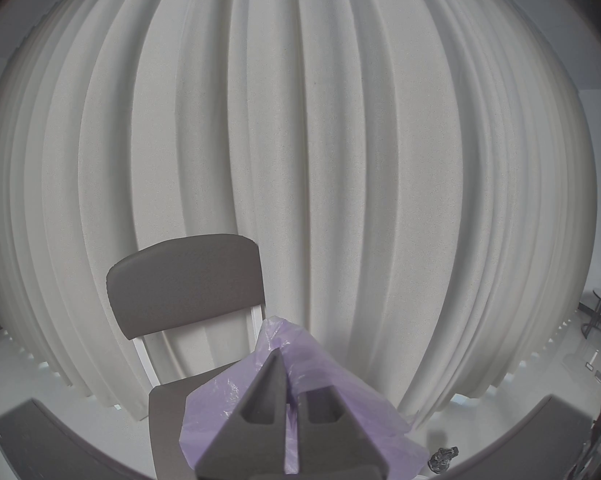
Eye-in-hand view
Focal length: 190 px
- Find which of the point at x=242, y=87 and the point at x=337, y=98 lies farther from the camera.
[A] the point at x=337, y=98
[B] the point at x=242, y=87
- [B]
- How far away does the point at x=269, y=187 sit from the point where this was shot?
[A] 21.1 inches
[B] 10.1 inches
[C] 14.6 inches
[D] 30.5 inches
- [C]
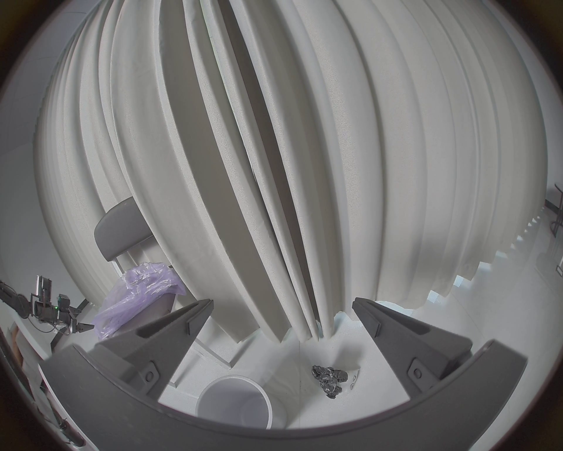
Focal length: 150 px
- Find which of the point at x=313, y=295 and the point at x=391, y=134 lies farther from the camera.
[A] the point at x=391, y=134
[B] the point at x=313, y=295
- [B]
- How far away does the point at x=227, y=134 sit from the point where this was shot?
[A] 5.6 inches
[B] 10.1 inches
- [B]
